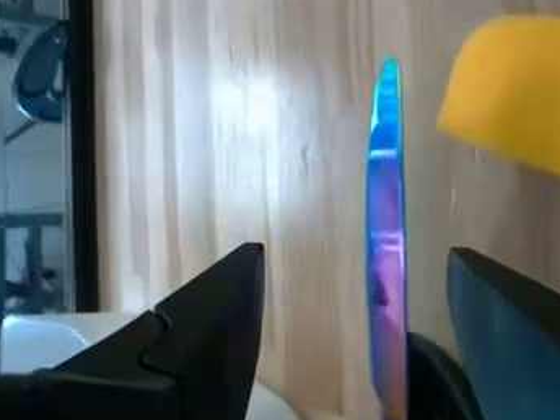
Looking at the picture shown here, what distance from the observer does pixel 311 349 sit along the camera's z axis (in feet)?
0.722

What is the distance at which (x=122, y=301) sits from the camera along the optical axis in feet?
1.267

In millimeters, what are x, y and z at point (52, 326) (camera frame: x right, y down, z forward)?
(-131, 67, 314)

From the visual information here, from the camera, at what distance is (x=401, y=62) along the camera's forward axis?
179 mm

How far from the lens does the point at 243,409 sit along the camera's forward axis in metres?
0.088

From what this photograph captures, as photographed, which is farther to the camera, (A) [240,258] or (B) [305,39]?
(B) [305,39]

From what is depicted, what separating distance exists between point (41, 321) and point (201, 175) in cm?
12.6

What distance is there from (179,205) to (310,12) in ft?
0.477

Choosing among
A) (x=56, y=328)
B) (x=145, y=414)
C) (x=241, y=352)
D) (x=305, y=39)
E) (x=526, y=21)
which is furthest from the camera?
(x=56, y=328)

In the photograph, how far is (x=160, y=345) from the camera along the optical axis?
0.067 metres

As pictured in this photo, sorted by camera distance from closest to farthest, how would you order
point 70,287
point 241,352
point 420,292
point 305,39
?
1. point 241,352
2. point 420,292
3. point 305,39
4. point 70,287

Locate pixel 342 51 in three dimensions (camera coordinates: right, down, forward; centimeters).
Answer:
(2.5, -6.2, 20.3)

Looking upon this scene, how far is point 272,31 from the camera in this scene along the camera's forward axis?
0.792 ft

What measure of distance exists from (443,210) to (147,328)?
4.66 inches

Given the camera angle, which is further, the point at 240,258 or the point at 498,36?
the point at 498,36

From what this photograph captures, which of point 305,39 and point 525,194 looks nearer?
point 525,194

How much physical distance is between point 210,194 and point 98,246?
0.180 m

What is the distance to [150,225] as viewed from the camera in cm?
35.1

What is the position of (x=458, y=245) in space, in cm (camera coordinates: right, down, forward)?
(5.6, 1.1, 16.3)

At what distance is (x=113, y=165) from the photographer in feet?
1.331

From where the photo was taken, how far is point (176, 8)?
0.321 metres

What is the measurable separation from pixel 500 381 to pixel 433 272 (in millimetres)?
89

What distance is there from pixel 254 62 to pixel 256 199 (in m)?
0.066
